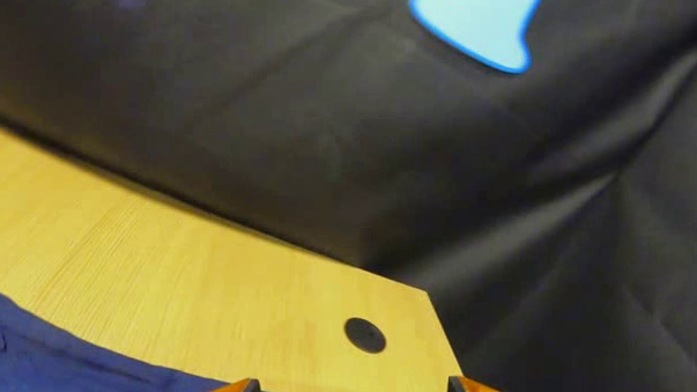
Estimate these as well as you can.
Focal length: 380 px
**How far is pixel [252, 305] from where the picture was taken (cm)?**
36.7 centimetres

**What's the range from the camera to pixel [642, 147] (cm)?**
55.1 centimetres

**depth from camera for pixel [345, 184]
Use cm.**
45.2 centimetres

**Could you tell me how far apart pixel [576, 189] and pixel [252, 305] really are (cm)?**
55.6 centimetres

